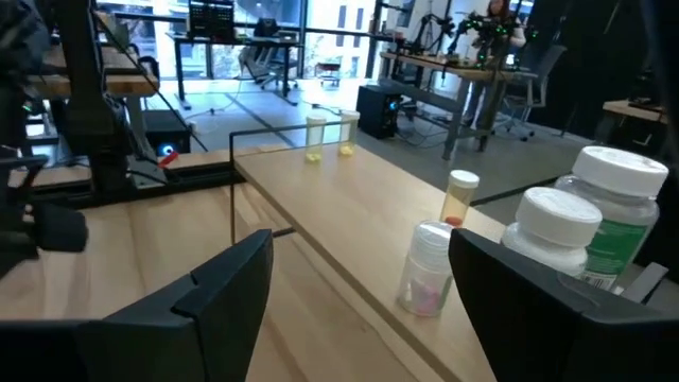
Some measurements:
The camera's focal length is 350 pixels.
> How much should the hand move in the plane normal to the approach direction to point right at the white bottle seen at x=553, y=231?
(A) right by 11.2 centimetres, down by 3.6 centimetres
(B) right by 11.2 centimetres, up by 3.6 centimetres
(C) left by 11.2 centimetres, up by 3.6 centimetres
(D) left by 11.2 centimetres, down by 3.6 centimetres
(A)
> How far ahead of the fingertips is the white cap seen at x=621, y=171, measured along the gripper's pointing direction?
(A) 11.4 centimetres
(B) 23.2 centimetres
(A)
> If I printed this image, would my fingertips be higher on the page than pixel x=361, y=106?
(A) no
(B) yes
(A)
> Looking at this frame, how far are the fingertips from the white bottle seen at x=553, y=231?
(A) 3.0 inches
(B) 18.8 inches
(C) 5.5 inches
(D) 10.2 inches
(C)
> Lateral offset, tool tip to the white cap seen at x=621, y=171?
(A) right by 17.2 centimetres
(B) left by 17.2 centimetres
(A)
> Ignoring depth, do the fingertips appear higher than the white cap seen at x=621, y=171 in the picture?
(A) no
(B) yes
(A)
